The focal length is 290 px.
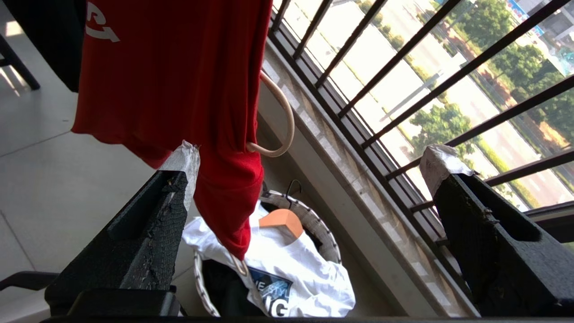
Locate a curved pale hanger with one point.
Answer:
(290, 121)

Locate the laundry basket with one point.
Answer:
(322, 233)

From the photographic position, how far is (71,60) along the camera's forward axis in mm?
487
